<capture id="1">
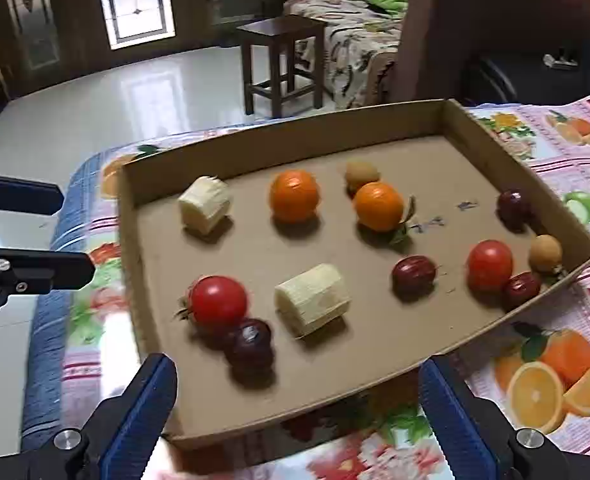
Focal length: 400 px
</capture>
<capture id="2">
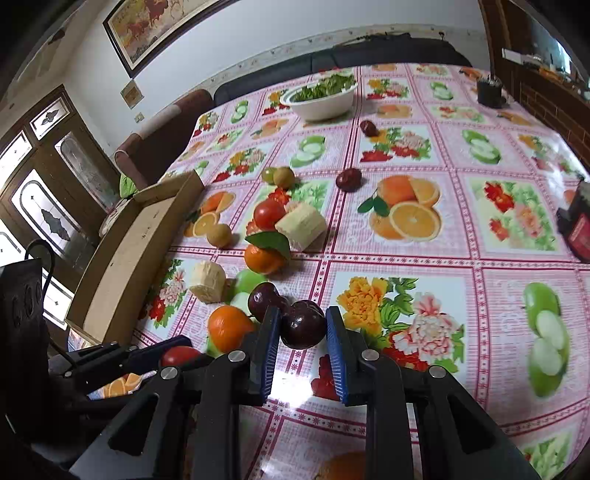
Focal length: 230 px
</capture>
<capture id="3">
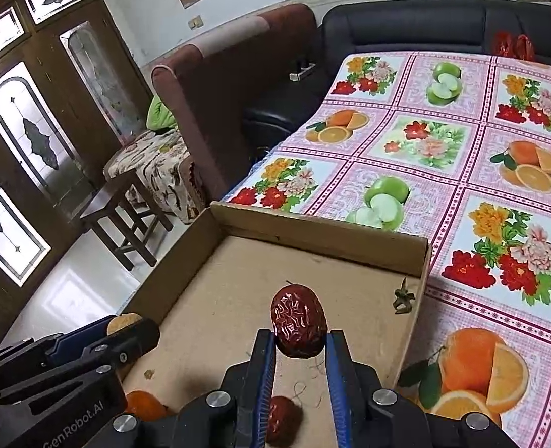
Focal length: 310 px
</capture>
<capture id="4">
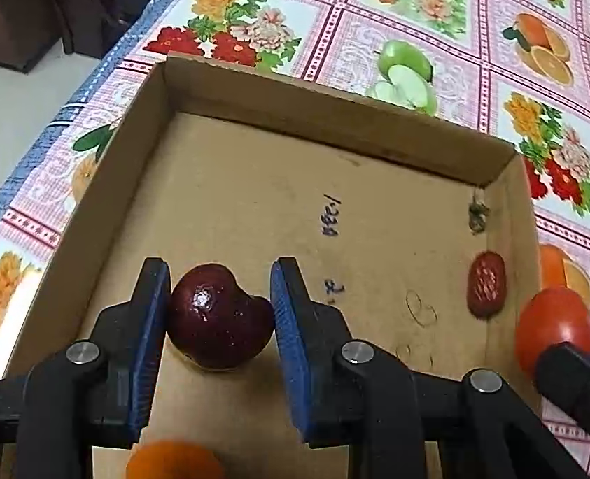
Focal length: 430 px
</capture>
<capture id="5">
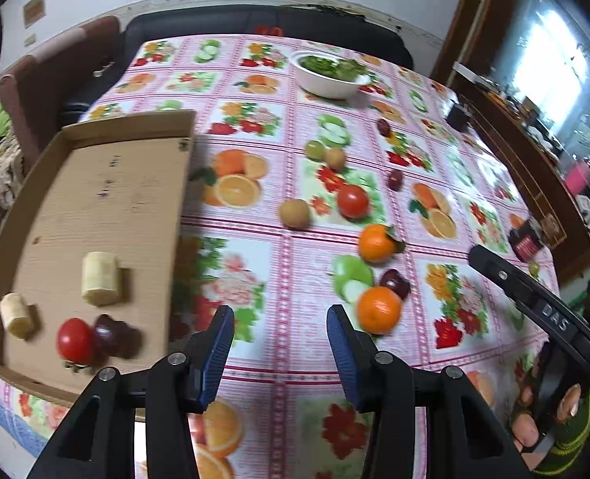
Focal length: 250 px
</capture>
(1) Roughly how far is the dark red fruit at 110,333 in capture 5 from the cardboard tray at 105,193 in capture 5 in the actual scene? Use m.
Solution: ~0.154 metres
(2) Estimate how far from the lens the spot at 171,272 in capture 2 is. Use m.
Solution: ~0.243 metres
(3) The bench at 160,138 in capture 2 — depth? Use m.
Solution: ~1.162 metres
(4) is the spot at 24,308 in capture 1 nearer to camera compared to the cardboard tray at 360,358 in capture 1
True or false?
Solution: False
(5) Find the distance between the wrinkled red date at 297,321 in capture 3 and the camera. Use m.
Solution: ~0.117 metres
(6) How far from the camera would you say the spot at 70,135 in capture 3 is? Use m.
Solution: ~2.371 metres
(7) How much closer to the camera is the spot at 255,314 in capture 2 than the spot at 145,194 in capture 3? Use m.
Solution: 1.614 metres
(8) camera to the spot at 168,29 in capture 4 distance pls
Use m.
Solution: ~0.258 metres
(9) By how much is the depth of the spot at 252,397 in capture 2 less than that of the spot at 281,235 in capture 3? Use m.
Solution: 0.198 metres
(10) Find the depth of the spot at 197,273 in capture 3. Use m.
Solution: ~0.285 metres
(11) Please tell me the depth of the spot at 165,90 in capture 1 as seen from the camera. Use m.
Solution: ~2.285 metres
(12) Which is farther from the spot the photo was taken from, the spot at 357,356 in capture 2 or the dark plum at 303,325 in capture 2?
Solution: The dark plum at 303,325 in capture 2
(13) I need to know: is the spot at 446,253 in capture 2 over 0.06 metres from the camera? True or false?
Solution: True
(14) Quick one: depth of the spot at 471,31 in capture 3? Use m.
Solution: ~0.912 metres
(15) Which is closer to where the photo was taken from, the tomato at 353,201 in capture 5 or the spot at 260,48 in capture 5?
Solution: The tomato at 353,201 in capture 5
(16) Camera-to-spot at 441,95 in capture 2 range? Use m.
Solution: ~0.316 metres
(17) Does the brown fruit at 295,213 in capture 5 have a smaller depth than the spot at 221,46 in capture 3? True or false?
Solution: True
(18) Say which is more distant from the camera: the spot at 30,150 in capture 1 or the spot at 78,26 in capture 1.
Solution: The spot at 78,26 in capture 1
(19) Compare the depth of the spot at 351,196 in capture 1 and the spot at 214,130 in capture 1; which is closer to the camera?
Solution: The spot at 351,196 in capture 1
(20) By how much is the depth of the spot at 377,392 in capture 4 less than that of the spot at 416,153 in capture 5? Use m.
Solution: 0.268 metres
